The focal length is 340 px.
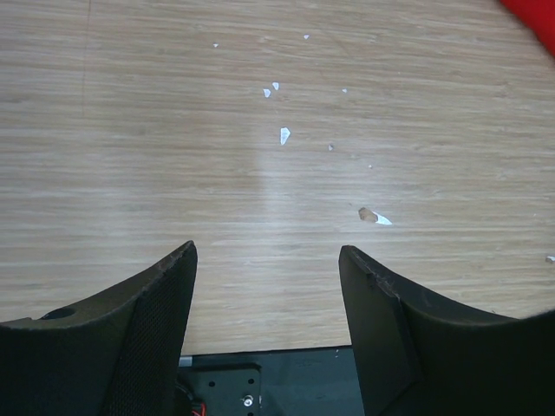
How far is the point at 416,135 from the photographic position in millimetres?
340

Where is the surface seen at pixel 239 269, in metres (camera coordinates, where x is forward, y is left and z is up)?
(0.337, 0.038, -0.059)

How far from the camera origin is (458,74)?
0.34 metres

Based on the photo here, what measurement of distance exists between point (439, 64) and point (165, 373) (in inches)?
13.93

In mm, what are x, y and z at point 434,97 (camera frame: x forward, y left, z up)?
(336, -156, 112)

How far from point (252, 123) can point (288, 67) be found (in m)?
0.06

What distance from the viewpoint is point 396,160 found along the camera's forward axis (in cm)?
34.2

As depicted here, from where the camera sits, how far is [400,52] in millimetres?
322

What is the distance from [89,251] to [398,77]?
33.4 cm

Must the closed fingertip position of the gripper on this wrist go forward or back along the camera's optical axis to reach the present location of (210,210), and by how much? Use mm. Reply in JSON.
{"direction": "forward", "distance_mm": 172}

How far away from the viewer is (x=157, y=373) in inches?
3.79

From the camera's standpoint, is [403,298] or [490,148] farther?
[490,148]

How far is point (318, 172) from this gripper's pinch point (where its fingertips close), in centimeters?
19.5

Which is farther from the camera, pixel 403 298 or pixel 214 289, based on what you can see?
pixel 214 289

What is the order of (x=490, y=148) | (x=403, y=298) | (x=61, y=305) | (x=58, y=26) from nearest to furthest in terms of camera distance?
1. (x=403, y=298)
2. (x=58, y=26)
3. (x=61, y=305)
4. (x=490, y=148)

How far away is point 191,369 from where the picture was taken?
13.64 inches

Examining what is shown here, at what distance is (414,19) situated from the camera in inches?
12.54

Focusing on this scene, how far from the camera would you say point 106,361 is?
0.215ft

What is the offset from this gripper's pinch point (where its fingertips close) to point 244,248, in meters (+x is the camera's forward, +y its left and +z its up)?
(0.184, 0.030, -0.019)

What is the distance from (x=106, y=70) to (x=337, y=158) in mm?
220

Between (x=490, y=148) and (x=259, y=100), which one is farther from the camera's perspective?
(x=490, y=148)

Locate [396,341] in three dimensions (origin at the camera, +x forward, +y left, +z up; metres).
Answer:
(0.086, -0.030, -0.033)

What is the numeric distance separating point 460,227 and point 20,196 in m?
0.43

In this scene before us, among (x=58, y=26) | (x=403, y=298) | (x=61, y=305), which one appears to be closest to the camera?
(x=403, y=298)

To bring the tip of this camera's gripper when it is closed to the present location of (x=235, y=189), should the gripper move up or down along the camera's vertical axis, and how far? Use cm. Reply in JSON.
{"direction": "up", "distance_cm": 3.8}

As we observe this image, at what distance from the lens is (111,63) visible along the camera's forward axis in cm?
28.6

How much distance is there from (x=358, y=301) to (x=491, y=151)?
1.056 ft
